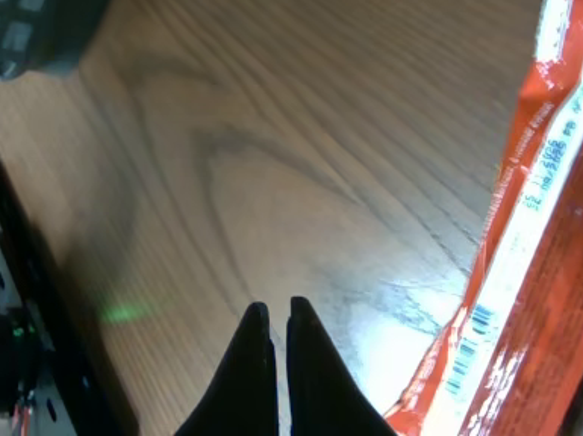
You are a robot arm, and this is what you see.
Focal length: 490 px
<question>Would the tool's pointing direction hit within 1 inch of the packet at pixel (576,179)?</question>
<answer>no</answer>
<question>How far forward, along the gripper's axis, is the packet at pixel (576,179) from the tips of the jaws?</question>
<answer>0.05 metres</answer>
